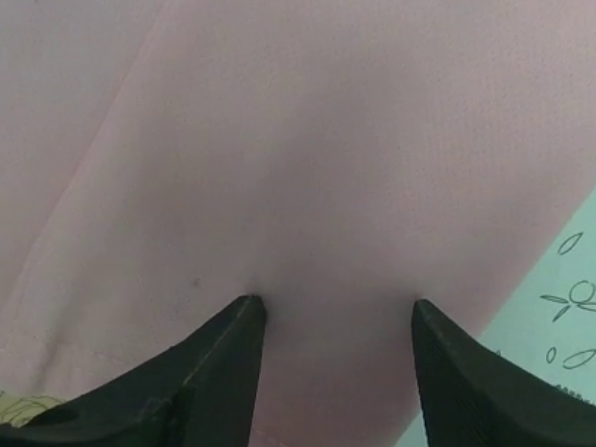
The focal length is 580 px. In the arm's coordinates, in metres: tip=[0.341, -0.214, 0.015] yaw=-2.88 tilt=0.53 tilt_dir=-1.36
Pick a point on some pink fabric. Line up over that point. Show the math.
Pink fabric: at (339, 101)
Spot straight below the gripper: (333, 306)
Error right in the picture ≈ 0.002 m
Error up in the picture ≈ 0.052 m
Picture right, in the arm's axes = (cos(yaw), sin(yaw)) = (cos(-2.88), sin(-2.88)) = (-0.966, -0.259)
Picture up, in the arm's axes = (-sin(yaw), cos(yaw)) = (0.259, -0.966)
Move = error right * picture right + error up * picture up = 0.002 * (-0.966, -0.259) + 0.052 * (0.259, -0.966) = (0.012, -0.051) m
Goal = tip + move = (0.341, -0.214) + (0.012, -0.051) = (0.353, -0.265) m
Distance to move = sqrt(0.012^2 + (-0.051)^2) = 0.052 m
Already lined up (within 0.02 m)? 0.052 >= 0.02, so no
